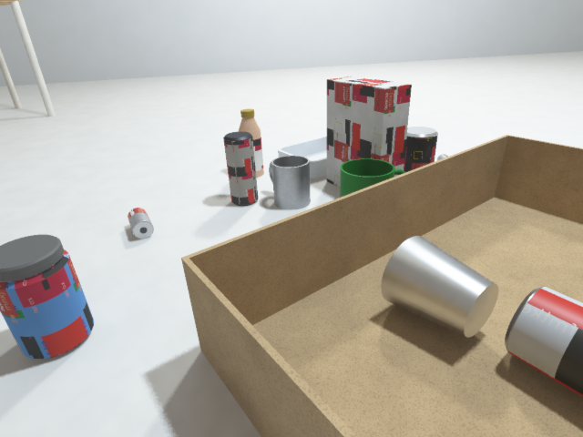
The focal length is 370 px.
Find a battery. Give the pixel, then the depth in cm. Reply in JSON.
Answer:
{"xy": [140, 223], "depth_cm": 61.5}

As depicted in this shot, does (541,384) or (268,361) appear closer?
(268,361)

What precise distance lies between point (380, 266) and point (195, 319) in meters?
0.266

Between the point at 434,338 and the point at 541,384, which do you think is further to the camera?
the point at 434,338

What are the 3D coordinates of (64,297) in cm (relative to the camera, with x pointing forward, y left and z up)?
(38.8, 23.5, -8.2)

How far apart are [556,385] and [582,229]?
34.9 cm

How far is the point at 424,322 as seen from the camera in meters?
0.423

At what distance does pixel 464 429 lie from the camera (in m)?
0.312

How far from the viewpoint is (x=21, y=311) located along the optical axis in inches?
14.47

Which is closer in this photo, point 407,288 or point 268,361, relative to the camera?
point 268,361

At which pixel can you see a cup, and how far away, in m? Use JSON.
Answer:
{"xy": [438, 287], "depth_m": 0.375}

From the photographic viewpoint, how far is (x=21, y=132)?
4.507 ft

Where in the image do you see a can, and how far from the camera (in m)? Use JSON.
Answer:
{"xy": [240, 167], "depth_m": 0.686}

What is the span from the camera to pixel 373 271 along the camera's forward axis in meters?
0.513

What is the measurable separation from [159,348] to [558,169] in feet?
2.121

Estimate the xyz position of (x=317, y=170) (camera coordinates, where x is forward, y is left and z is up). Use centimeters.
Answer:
(83.1, -5.8, 10.6)

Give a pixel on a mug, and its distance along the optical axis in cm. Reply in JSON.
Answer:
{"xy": [291, 182], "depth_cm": 67.6}

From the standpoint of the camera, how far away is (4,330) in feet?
1.463

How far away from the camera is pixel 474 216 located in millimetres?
642

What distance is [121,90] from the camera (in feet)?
7.368

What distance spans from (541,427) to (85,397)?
1.338ft
